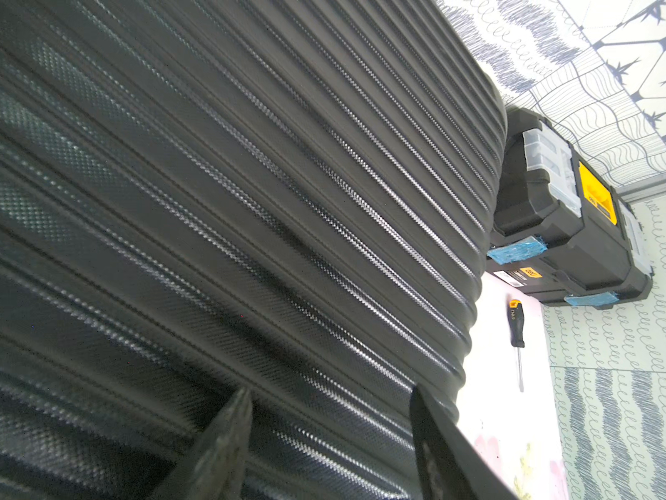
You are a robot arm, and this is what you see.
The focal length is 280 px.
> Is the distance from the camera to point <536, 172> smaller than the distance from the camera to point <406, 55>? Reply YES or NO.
NO.
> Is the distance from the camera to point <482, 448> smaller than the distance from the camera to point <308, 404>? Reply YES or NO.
NO.
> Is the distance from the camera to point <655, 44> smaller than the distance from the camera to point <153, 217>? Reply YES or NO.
NO.
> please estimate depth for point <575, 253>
About 436 mm.
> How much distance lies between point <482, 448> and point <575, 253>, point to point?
About 323 mm.
